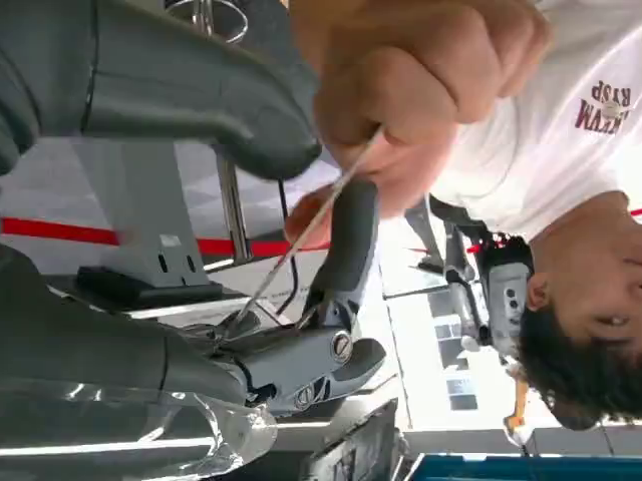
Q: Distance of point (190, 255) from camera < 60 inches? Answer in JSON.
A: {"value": true}
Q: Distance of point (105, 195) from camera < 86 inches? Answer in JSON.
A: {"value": true}
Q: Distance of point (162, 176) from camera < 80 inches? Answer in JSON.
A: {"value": true}
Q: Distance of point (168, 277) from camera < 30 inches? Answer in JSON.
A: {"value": false}
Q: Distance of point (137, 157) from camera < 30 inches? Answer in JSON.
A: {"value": false}
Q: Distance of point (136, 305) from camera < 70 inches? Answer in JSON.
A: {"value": true}
